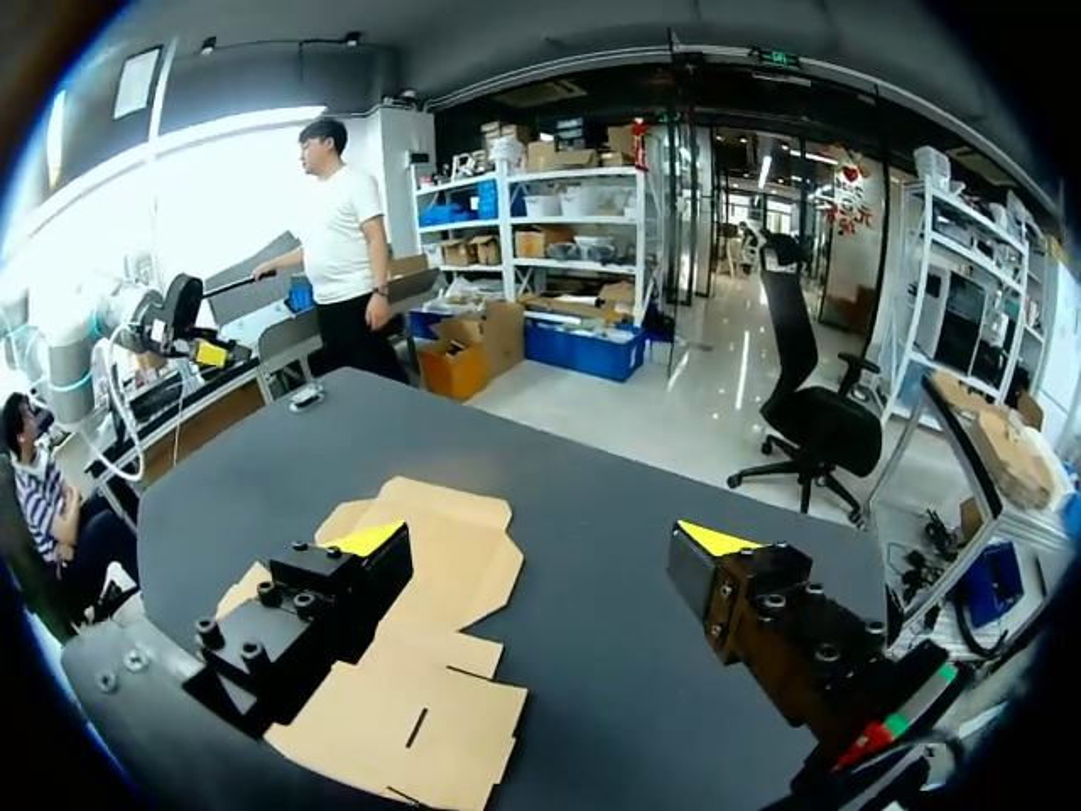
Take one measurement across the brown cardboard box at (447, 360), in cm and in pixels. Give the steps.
Real size: about 40.0 cm
Endpoints: (421, 365), (483, 354)
Apparent size = sqrt((483 - 421)^2 + (365 - 354)^2) = 63 px
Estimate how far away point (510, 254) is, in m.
2.747
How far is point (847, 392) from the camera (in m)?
1.156
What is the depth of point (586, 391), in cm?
220.5
